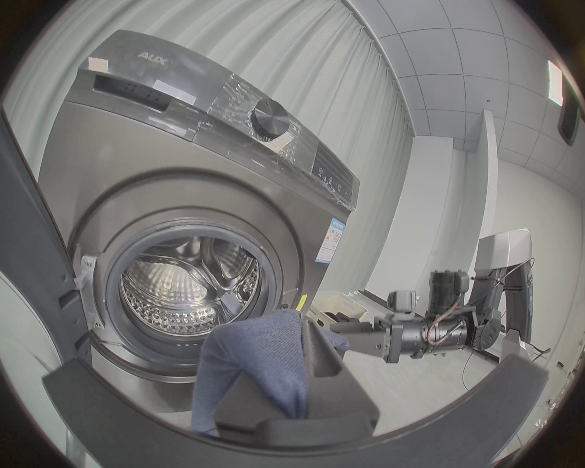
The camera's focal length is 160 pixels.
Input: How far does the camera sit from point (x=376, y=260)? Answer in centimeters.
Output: 219.2 cm.
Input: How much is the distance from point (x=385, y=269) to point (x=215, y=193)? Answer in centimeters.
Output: 250.5 cm.
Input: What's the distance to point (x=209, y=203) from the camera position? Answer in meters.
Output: 0.206 m.
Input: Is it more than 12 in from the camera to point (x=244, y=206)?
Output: No.
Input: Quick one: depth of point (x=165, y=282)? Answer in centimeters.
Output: 41.9 cm.
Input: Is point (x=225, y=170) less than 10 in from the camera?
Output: Yes.
